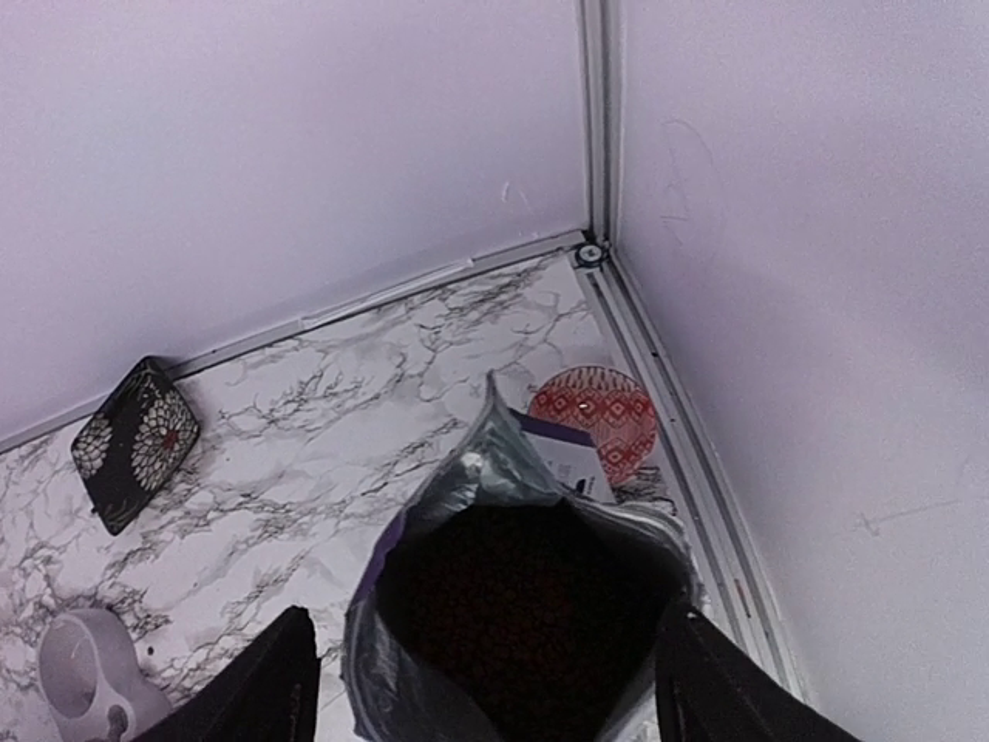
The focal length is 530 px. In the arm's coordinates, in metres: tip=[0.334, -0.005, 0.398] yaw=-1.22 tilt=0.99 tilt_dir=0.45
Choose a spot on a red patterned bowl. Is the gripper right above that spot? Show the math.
Red patterned bowl: pixel (598, 401)
Spot straight below the gripper: (552, 644)
Gap right in the image ≈ 0.059 m
Gap up in the image ≈ 0.223 m
Image right, in the arm's axes = (cos(yaw), sin(yaw)) = (cos(-1.22), sin(-1.22)) = (0.344, -0.939)
Image up, in the arm's axes = (-sin(yaw), cos(yaw)) = (0.939, 0.344)
Move = gap right × image right + gap up × image up = 0.059 × (0.344, -0.939) + 0.223 × (0.939, 0.344) = (0.230, 0.021) m
New position = tip + move = (0.334, -0.005) + (0.230, 0.021) = (0.564, 0.016) m
Distance to move = √(0.230² + 0.021²) = 0.231 m
Lined up (within 0.02 m)? 0.231 ≥ 0.02, so no
